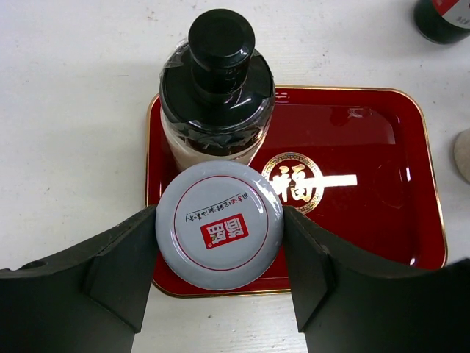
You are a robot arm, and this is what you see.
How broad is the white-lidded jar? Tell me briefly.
Close to 5.7 centimeters.
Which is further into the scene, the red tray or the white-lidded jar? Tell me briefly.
Farther: the red tray
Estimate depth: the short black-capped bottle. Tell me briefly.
11.9 centimeters.
